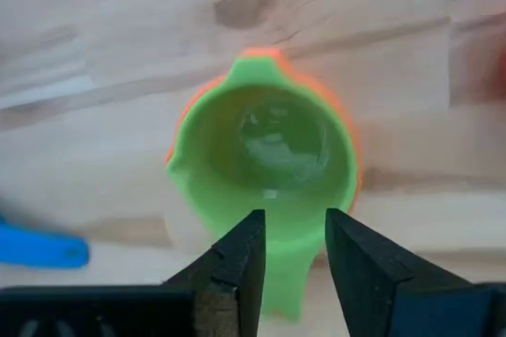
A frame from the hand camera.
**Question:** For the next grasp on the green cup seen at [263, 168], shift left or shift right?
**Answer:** left

